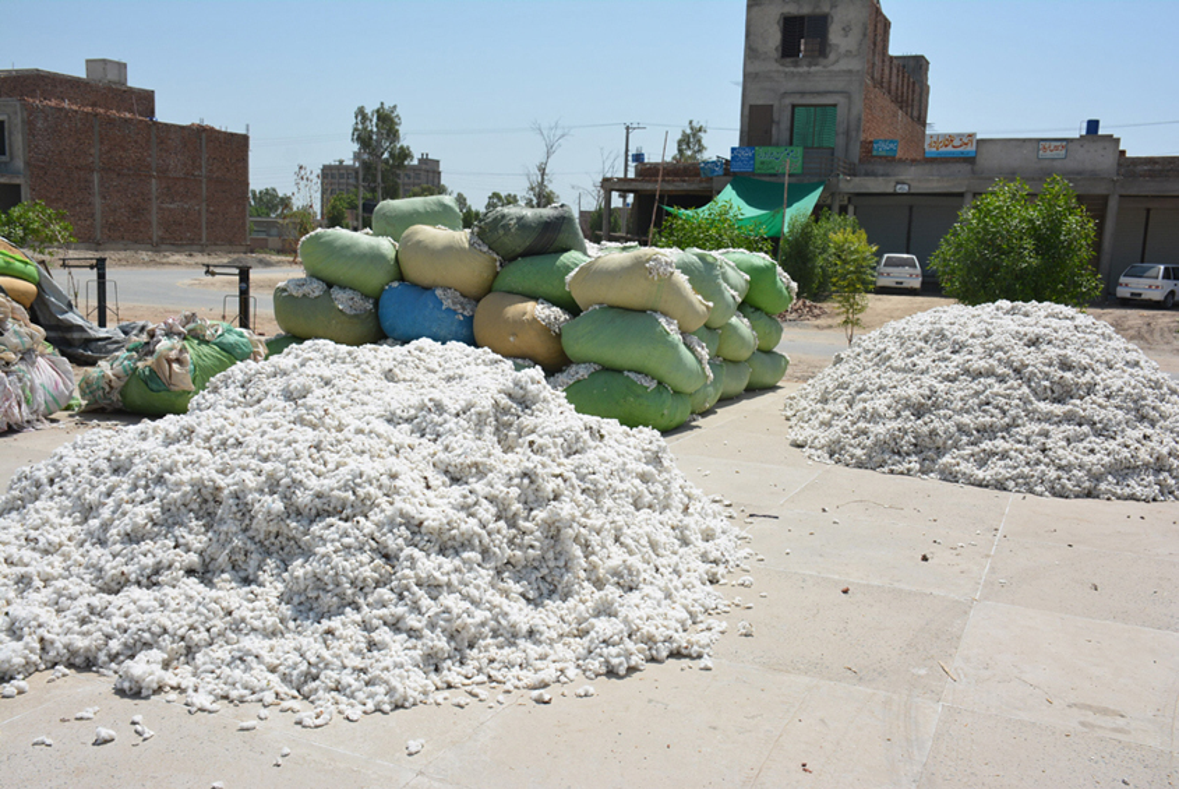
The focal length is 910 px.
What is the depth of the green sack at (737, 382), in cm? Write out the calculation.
Opposite edges: (726, 360), (726, 399)
True size ≈ 36.1 cm
Size in the image = 399 − 360 = 39 px
Distance from the camera = focal length × true size / size in the image = 910 × 36.1 / 39 = 842.3 cm
